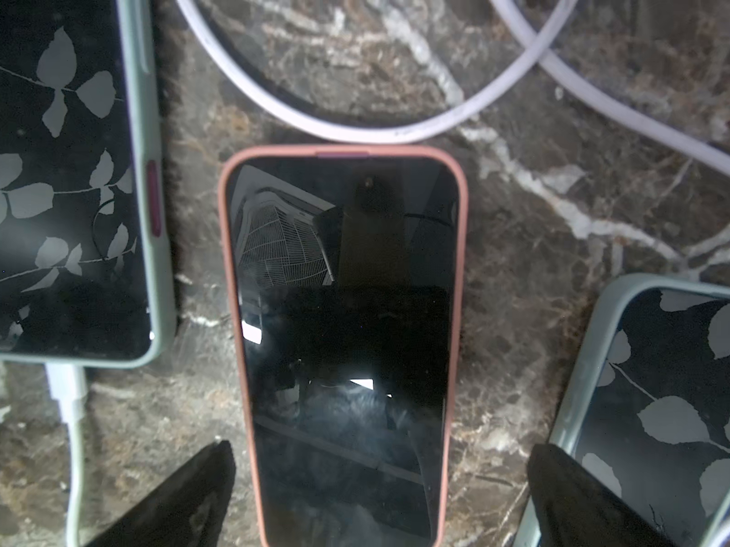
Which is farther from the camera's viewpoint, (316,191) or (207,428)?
(207,428)

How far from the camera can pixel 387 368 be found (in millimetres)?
108

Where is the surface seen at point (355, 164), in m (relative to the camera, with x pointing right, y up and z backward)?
(-0.003, 0.031, -0.095)

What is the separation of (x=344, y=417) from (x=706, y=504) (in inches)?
5.70

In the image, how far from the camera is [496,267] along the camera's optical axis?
0.104m

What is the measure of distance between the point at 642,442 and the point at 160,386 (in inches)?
7.22

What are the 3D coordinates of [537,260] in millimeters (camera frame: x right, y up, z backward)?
(60, 4, -104)

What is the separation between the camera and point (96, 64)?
0.089 meters

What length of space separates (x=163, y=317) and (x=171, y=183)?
0.137 ft

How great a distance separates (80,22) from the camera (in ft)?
0.285

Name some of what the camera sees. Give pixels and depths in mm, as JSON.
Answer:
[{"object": "pink-cased phone", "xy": [346, 308], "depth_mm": 104}]

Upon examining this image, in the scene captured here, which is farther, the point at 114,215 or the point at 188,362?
the point at 188,362

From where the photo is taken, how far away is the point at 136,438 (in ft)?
0.419

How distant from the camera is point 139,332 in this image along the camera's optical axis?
0.349ft

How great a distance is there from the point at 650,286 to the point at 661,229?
1.9 centimetres

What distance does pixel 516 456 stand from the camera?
121 millimetres

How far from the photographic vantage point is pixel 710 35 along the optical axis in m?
0.087

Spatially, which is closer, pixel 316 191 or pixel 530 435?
pixel 316 191
